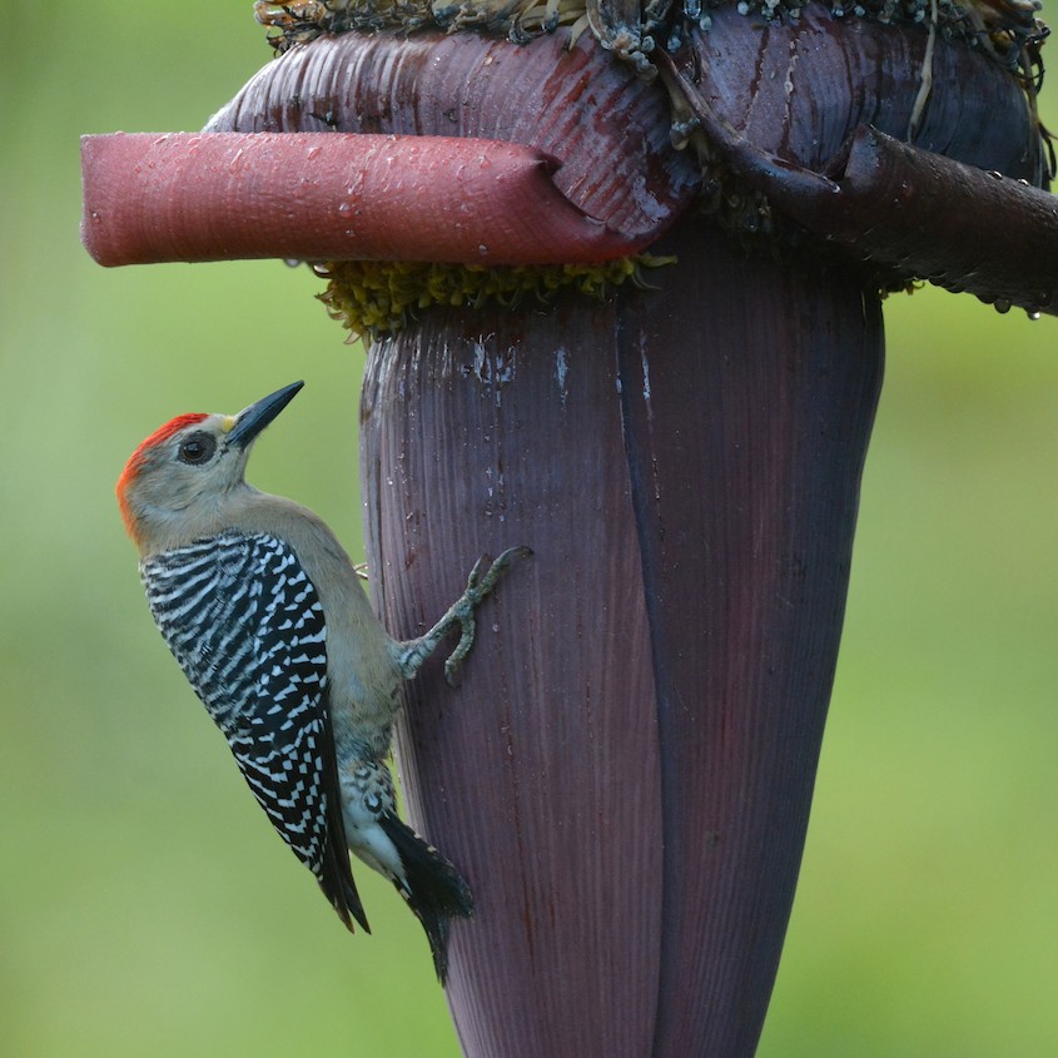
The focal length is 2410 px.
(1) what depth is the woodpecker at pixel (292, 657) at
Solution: 65.4 centimetres.
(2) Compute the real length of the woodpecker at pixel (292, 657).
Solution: 17.0 centimetres.
